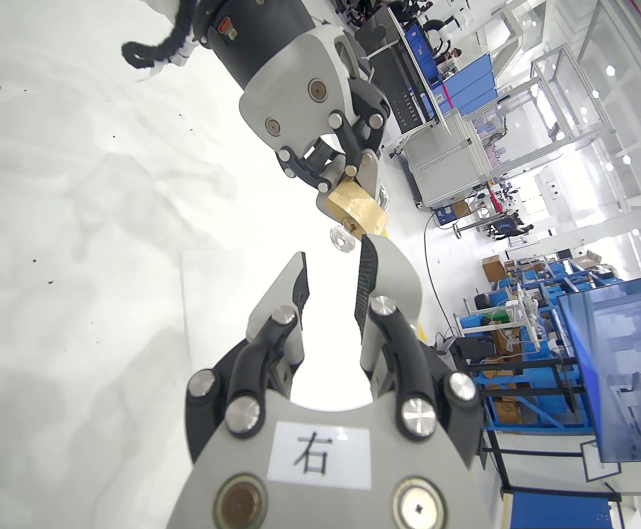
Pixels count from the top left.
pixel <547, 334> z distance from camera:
121.3 inches
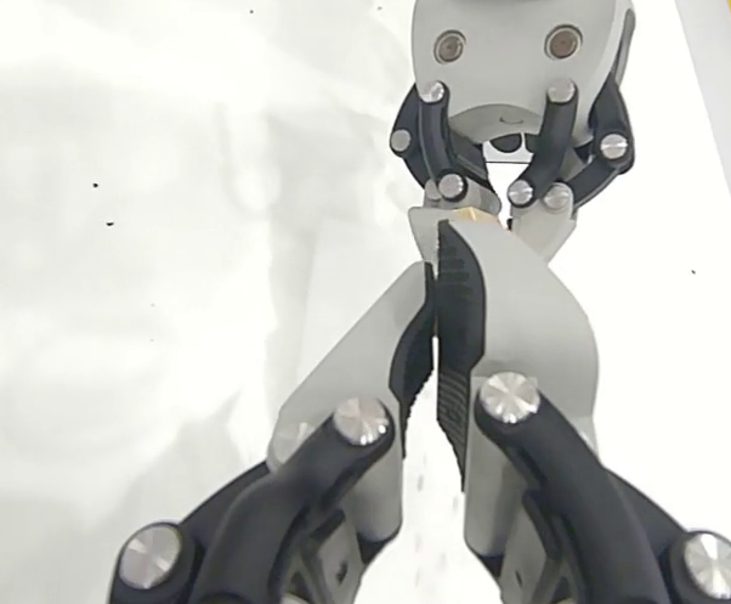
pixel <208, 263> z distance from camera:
12.3 inches
